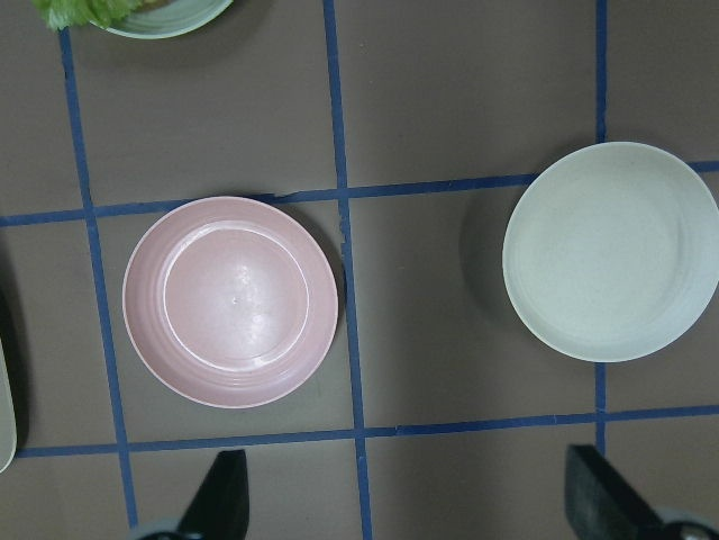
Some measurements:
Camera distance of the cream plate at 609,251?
Approx. 0.490 m.
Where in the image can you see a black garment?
Not in the image.
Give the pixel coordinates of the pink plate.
230,302
